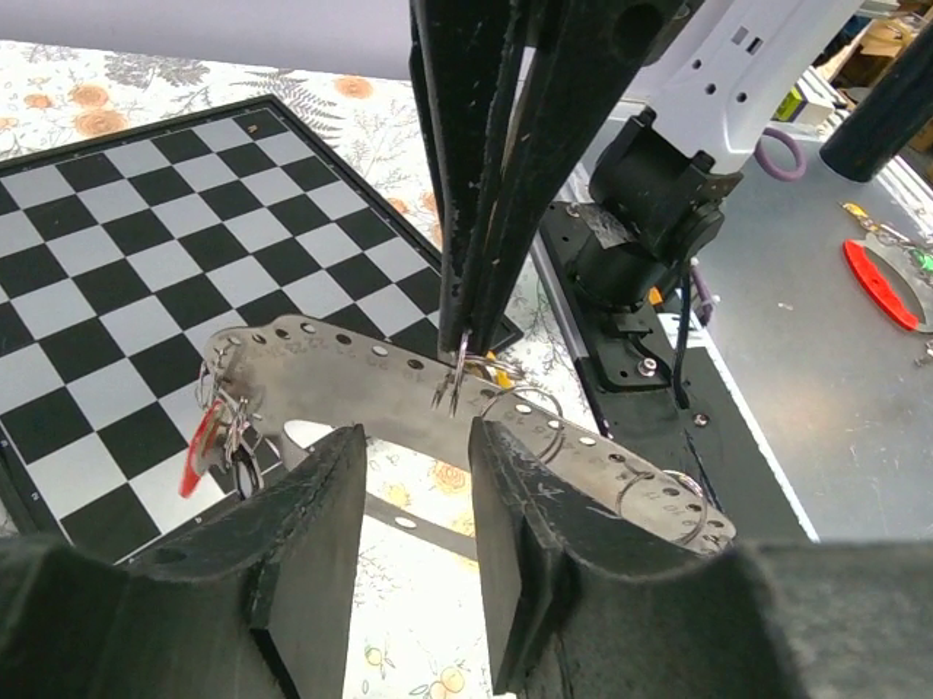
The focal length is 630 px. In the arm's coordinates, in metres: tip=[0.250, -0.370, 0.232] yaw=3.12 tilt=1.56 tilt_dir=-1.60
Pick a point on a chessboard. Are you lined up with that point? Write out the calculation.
Chessboard: pixel (69, 261)
Spot straight below the gripper: (338, 653)
Error right in the image ≈ -0.193 m
Error up in the image ≈ 0.218 m
Image right, in the arm's axes = (cos(yaw), sin(yaw)) = (cos(3.12), sin(3.12)) = (-1.000, 0.022)
Image up, in the arm's axes = (-sin(yaw), cos(yaw)) = (-0.022, -1.000)
Move = error right * image right + error up * image up = -0.193 * (-1.000, 0.022) + 0.218 * (-0.022, -1.000) = (0.188, -0.222) m
Goal = tip + move = (0.250, -0.370) + (0.188, -0.222) = (0.438, -0.592) m
Distance to move = sqrt(0.188^2 + (-0.222)^2) = 0.291 m
Lined up (within 0.02 m)? 0.291 >= 0.02, so no
